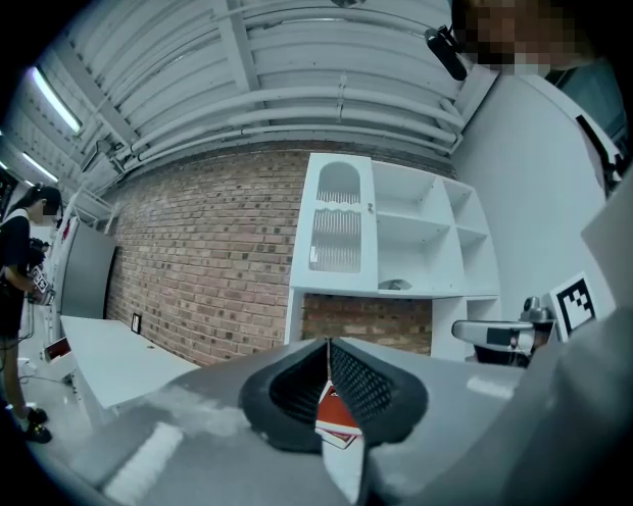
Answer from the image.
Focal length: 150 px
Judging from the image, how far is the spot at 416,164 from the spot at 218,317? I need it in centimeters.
184.8 cm.
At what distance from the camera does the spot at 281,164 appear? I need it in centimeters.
109.9 cm.
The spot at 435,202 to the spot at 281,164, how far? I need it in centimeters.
108.1 cm.
